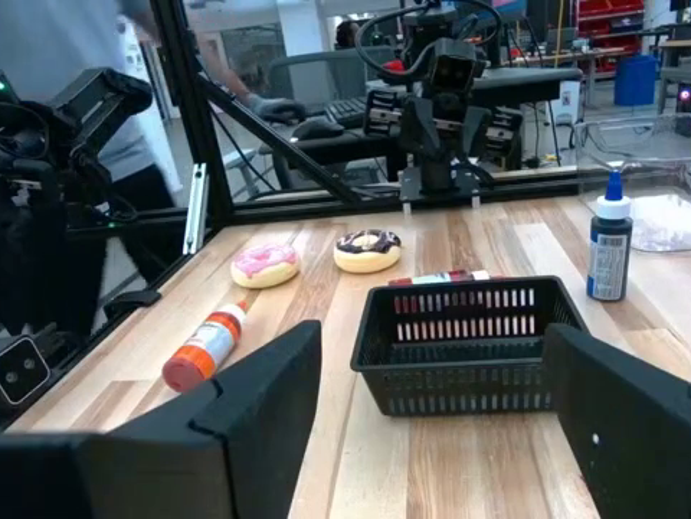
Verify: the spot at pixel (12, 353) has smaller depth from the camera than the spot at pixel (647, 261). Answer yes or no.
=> yes
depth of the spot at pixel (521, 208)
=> 26.9 inches
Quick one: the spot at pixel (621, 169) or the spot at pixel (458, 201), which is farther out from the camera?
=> the spot at pixel (458, 201)
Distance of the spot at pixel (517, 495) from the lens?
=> 10.1 inches
